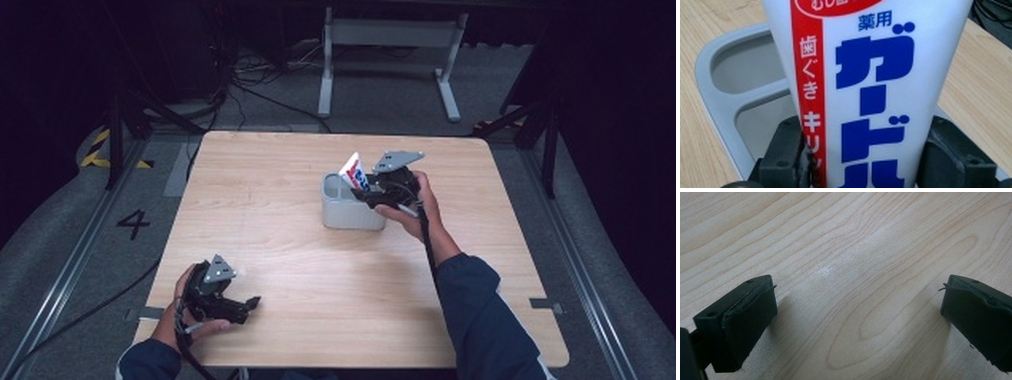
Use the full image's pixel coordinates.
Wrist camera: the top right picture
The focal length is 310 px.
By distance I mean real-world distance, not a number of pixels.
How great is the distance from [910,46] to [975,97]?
0.25m

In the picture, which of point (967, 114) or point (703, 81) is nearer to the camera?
point (703, 81)

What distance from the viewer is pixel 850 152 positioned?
0.08 meters

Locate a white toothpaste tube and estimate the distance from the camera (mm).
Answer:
(871, 88), 70 mm

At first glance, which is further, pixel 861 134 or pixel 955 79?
pixel 955 79

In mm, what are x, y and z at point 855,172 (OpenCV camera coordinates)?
(2, 20, 79)

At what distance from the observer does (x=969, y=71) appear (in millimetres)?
318

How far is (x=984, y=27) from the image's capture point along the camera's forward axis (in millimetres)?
1597

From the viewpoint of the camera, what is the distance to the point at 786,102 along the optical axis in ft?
0.39

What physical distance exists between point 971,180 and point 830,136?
0.03m

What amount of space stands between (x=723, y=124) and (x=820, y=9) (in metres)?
0.06

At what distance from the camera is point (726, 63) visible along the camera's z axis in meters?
0.13

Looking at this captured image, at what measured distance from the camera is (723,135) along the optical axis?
10.2cm

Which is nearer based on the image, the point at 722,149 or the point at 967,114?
the point at 722,149

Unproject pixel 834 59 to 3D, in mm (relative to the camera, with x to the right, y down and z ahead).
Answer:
(-2, -7, 66)

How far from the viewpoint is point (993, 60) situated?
33.4 cm

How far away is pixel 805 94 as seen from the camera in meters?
0.07
